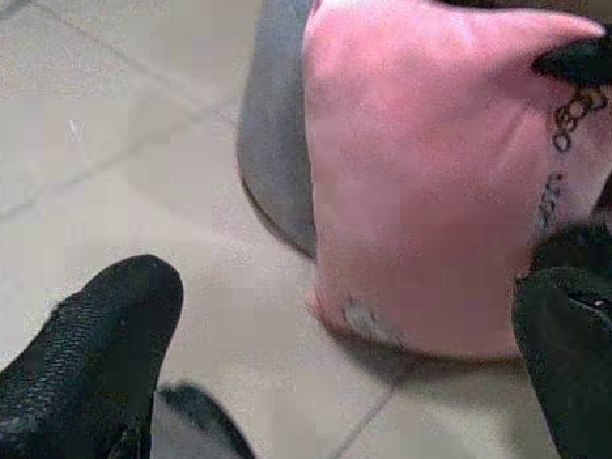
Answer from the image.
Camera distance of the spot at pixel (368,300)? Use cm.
Along the camera's viewing axis, the spot at pixel (368,300) is 55.9 cm out.
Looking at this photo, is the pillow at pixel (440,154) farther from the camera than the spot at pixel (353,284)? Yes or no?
No
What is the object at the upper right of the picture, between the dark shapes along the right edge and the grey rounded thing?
A pink pillow or cushion
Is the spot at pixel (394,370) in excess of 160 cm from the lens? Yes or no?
No
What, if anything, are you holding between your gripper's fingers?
Nothing is held between the gripper's fingers.
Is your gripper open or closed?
The gripper is open, with its two black fingers spread wide apart.
